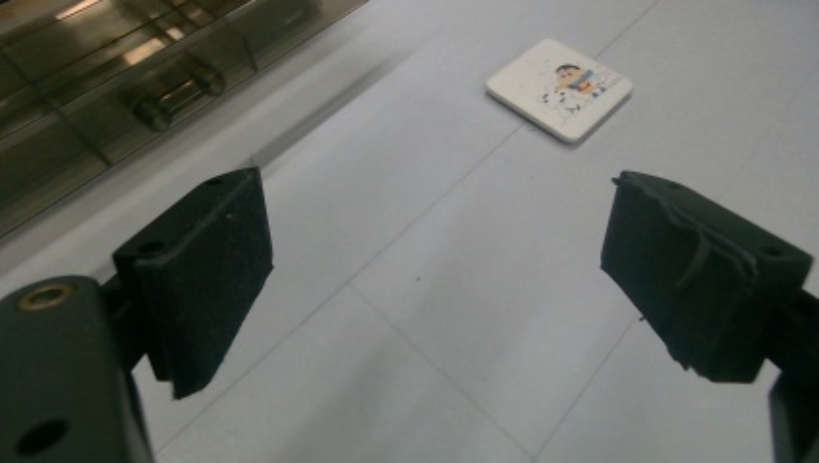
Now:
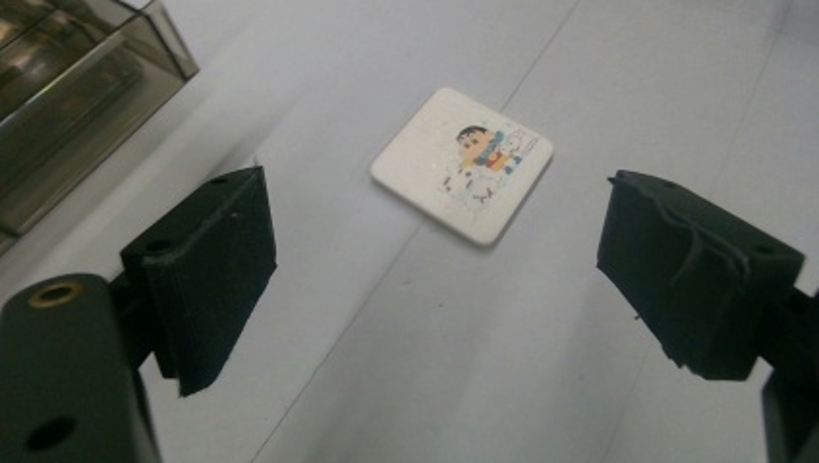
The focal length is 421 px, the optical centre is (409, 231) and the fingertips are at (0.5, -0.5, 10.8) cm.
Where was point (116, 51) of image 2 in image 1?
out of view
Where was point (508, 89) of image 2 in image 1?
[601, 46]
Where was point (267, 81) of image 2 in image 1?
[410, 24]
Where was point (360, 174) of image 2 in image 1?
[478, 86]
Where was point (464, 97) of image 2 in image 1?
[564, 46]
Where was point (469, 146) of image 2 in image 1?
[564, 76]
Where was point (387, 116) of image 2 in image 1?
[501, 53]
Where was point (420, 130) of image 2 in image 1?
[527, 62]
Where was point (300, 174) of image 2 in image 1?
[431, 83]
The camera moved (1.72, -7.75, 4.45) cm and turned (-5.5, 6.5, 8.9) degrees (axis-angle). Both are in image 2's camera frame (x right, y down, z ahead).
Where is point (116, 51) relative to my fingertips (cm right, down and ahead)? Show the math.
Match in image 1: out of view, so can't triangulate
Depth by eye ≈ 12.2 cm
Right of the camera = (x - centre x) * depth / focal length = (116 - 409) * 12.2 / 421 = -8.5 cm
Down from the camera = (y - centre y) * depth / focal length = (51 - 231) * 12.2 / 421 = -5.2 cm
Offset = (right, down, depth) - fingertips = (-8.5, -5.2, 12.2) - (0.5, -0.5, 10.8) = (-9.0, -4.7, 1.4) cm
If I closed now, would that point be between the fingertips? no
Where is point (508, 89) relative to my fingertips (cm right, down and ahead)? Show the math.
Match in image 1: (601, 46)
Lens distortion: small
Without the rotation = (601, 46) rotated by (5.5, -6.5, -8.9) degrees = (520, -20)
Parallax in y = -20 - 89 = -109 px
Pixels from centre = -20 - 231 = -251 px
Depth = (focal length * move down - pixels from centre * move ahead) / parallax = (421 * (-7.75) - (-251) * 4.45) / (-109) = (-3262.75 - (-1116.95)) / (-109) = -2145.8 / (-109) = 19.7 cm
Right of the camera = (x - centre x) * depth / focal length = (508 - 409) * 19.7 / 421 = 4.6 cm
Down from the camera = (y - centre y) * depth / focal length = (89 - 231) * 19.7 / 421 = -6.6 cm
Offset = (right, down, depth) - fingertips = (4.6, -6.6, 19.7) - (0.5, -0.5, 10.8) = (4.1, -6.1, 8.9) cm
If I closed now, would that point be between the fingertips? no
